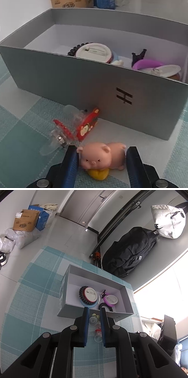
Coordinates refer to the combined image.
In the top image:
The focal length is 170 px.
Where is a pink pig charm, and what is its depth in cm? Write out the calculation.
Location: (101, 159)
Edge pixels: (101, 142), (102, 170)
Span in pixels = √((102 - 101)² + (170 - 142)²) = 28 px
Physical span ≈ 1.9 cm
Distance = focal length × physical span / span in pixels = 170 × 1.9 / 28 = 11.5 cm
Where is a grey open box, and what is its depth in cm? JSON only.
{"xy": [88, 92], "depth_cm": 13.2}
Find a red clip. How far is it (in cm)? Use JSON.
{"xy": [86, 126], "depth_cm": 13.8}
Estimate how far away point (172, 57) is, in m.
0.173
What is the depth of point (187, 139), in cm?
13.2
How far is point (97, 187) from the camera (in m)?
0.115
